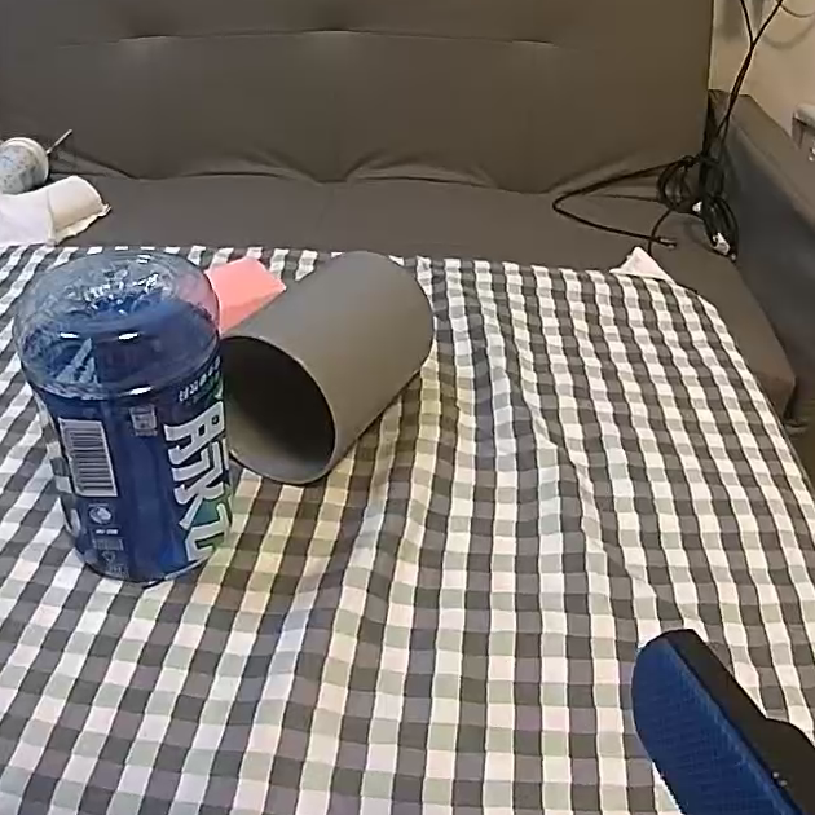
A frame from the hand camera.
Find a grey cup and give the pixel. (326, 364)
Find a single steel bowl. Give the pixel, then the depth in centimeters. not found
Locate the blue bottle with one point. (130, 417)
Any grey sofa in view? yes
